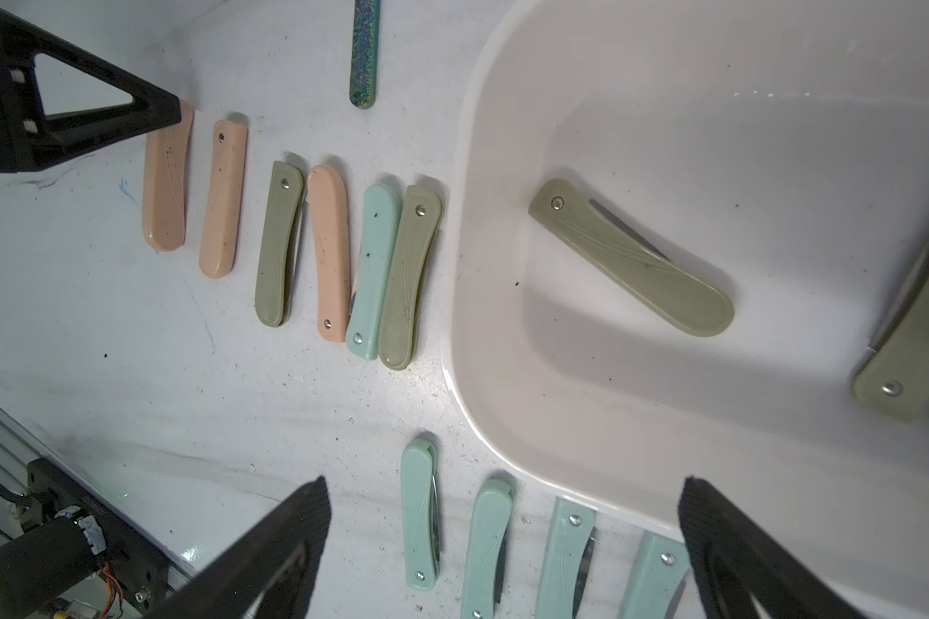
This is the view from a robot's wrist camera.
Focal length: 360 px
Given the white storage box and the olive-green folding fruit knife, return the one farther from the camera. The olive-green folding fruit knife sits farther back.
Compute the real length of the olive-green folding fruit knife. My estimate is 10.4 centimeters.
